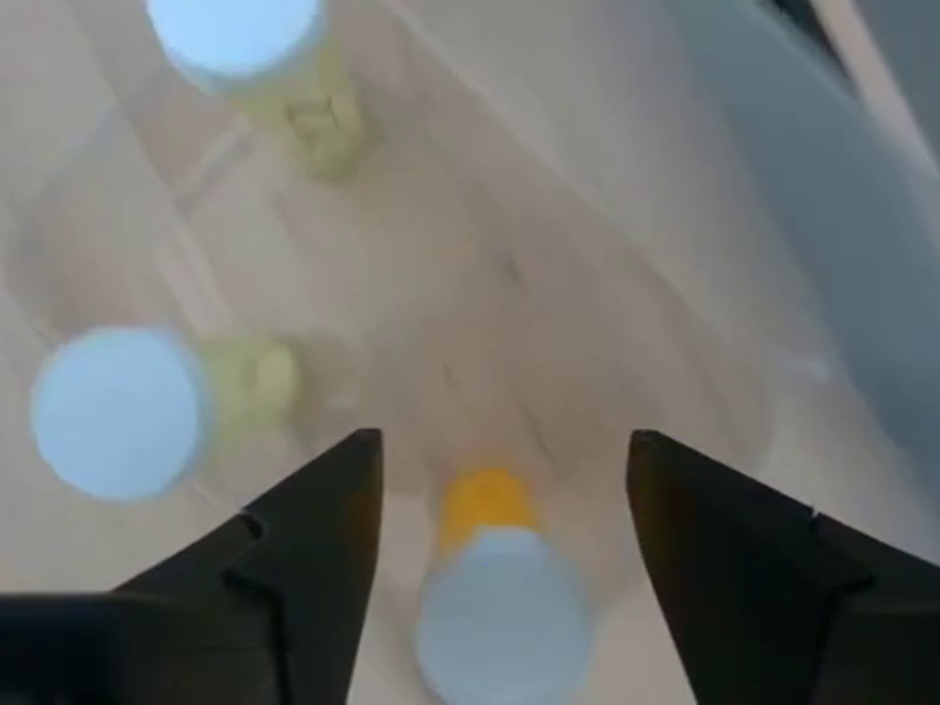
State the up/down offset of the bottle located at 240,19 from the gripper's pointing line in the gripper's own frame. Use a full sentence.
=> In the wrist camera image, the vertical offset of the bottle located at 240,19 from the gripper's pointing line is 6.7 cm up.
Distance from the end of the fingers to the white cap located at 121,409, please. Use a full sentence.
=> Right now, the white cap located at 121,409 is 6.7 cm from the gripper tips.
Would you need to slide right to line up with the bottle located at 240,19? Write 1 for yes and 0 for no.
=> 0
The bottle located at 240,19 is how far from the camera? Use a full sentence.
=> The bottle located at 240,19 lies at roughly 10.2 cm from the camera.
